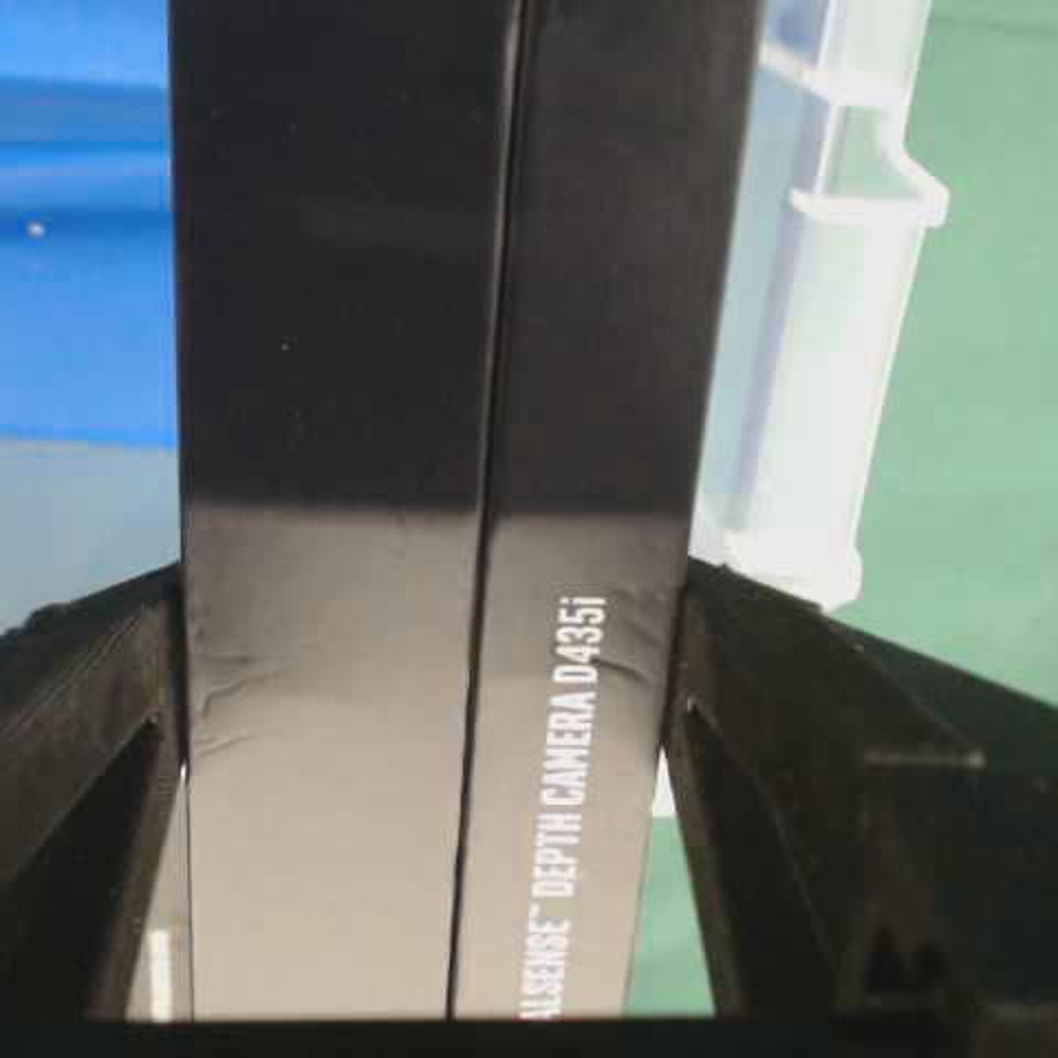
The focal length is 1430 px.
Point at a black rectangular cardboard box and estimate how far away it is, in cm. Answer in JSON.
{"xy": [340, 126], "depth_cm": 12.5}
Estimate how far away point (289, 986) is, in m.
0.166
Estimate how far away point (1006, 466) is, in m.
0.450
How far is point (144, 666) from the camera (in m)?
0.138
